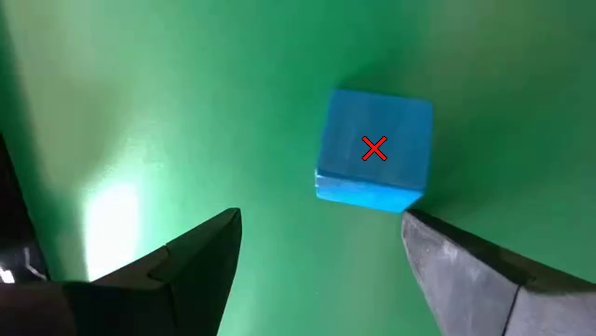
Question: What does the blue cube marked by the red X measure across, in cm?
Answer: 2.7 cm

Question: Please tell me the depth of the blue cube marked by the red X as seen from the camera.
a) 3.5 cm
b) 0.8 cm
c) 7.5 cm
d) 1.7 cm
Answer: c

